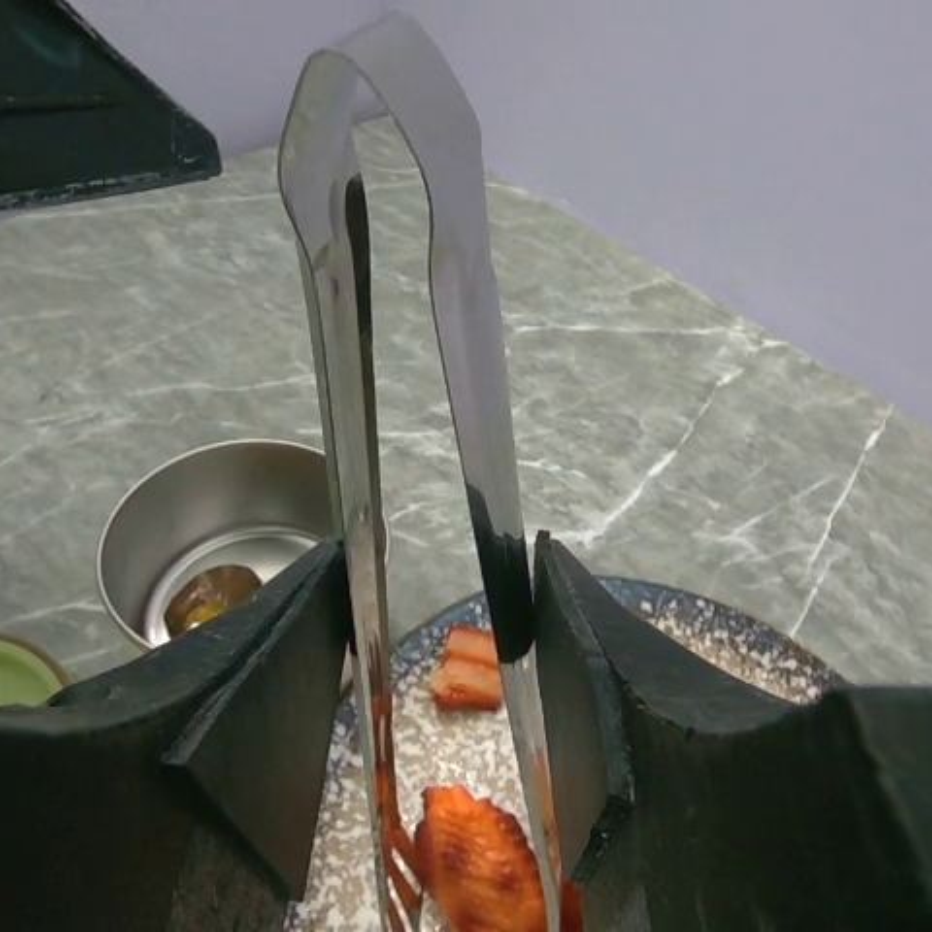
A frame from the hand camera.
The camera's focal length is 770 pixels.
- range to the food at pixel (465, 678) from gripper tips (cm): 19
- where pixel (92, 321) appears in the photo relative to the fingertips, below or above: above
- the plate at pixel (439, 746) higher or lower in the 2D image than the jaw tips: lower
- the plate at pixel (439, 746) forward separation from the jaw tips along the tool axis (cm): 3
